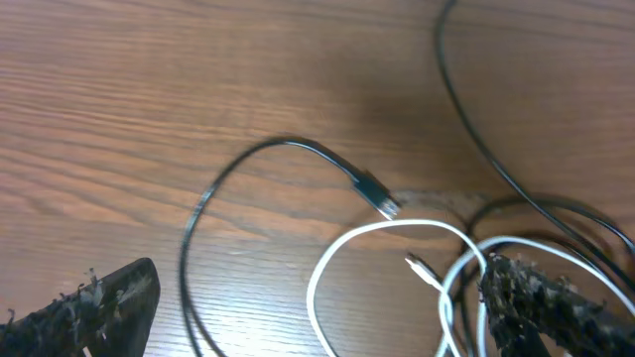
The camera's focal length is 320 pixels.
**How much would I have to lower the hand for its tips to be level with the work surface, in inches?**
~6.6 inches

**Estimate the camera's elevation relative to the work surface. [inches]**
~10.4 inches

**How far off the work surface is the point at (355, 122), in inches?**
~0.0 inches

